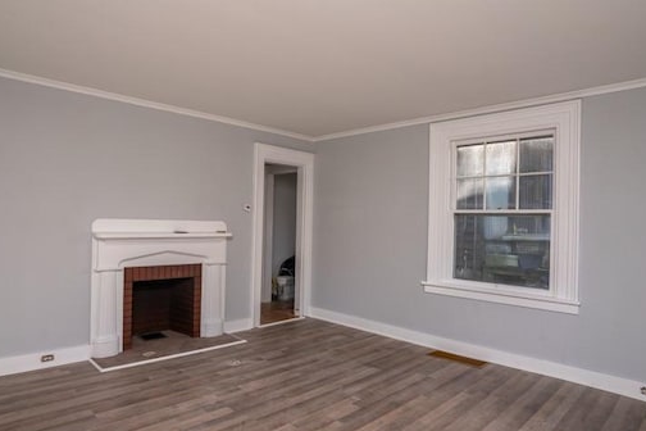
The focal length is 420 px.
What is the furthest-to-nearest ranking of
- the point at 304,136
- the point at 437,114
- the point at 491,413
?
the point at 304,136 → the point at 437,114 → the point at 491,413

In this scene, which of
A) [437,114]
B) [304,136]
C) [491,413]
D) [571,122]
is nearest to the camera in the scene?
[491,413]

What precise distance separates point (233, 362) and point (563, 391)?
2865 mm

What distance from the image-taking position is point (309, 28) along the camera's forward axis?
8.79 feet

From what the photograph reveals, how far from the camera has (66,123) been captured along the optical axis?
148 inches

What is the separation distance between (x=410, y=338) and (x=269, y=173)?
3.60m

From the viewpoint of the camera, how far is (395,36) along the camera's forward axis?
2793 millimetres

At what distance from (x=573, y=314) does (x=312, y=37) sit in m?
3.25

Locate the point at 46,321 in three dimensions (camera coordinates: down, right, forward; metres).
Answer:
(0.96, -2.50, 3.63)

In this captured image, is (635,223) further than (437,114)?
No

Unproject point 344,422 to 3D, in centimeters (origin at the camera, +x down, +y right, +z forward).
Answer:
(143, 14, 290)

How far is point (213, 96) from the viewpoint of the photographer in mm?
4099

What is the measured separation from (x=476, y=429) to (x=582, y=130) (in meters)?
2.70

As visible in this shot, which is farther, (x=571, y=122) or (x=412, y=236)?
(x=412, y=236)

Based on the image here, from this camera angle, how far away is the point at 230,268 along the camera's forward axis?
5.05m

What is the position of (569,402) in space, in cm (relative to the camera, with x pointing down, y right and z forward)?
(147, 193, 344)

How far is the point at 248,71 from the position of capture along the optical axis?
3402 millimetres

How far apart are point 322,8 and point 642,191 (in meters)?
3.00

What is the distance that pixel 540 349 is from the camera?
407cm

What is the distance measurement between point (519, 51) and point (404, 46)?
81 centimetres

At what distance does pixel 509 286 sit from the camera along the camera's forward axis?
4.38 m

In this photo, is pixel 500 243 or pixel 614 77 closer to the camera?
pixel 614 77

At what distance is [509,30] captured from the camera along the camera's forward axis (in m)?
2.72
